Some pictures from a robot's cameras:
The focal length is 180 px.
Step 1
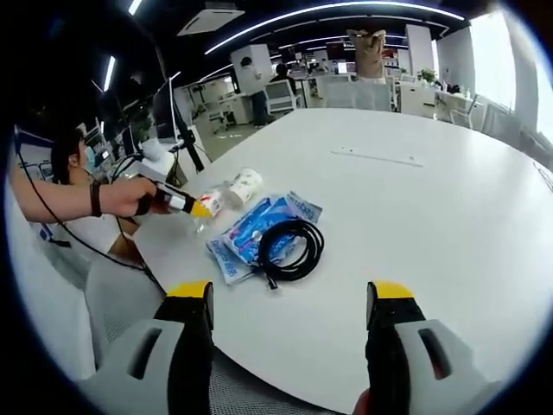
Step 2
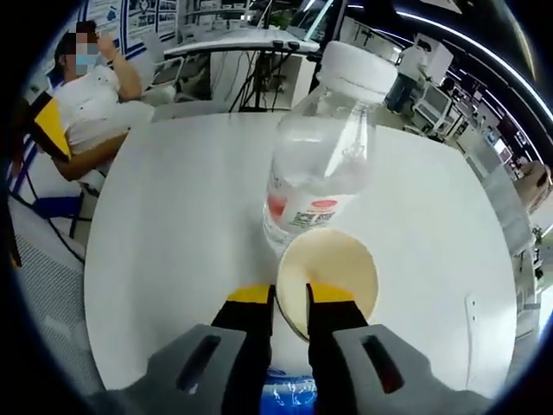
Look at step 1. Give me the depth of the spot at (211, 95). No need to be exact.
Somewhere near 453 cm.

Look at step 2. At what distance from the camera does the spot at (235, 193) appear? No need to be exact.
21 cm.

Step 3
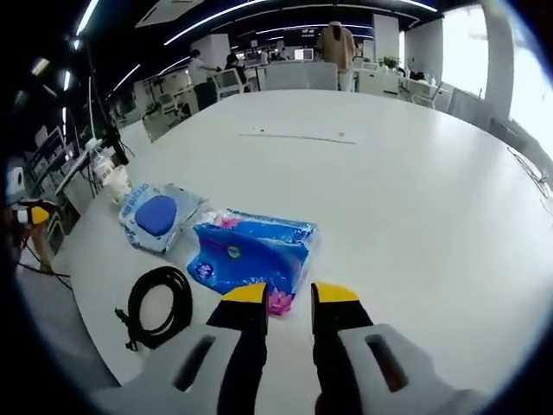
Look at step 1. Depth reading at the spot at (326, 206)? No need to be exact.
Roughly 38 cm from the viewpoint.

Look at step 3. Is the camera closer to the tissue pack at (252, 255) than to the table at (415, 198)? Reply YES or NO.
YES

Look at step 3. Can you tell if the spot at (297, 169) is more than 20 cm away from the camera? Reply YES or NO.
YES

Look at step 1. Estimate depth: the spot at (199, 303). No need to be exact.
The spot at (199, 303) sits about 8 cm away.

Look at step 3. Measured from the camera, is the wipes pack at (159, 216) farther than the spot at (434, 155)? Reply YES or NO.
NO

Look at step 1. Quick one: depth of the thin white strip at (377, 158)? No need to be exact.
About 48 cm.

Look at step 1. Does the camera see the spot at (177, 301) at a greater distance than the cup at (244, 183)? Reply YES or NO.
NO

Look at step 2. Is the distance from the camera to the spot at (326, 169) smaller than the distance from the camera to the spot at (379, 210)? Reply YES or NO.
YES

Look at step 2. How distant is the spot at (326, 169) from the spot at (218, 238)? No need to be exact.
I get 14 cm.

